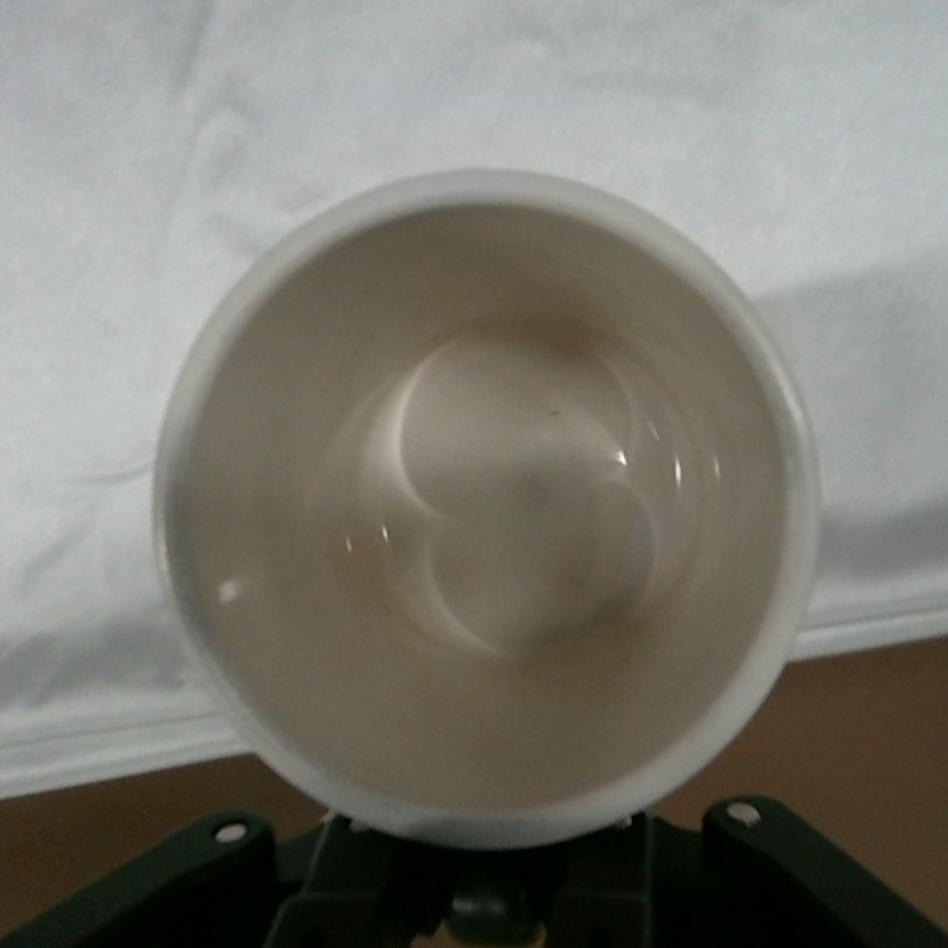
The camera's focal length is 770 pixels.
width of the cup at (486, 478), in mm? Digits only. 105
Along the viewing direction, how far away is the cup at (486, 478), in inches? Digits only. 7.2
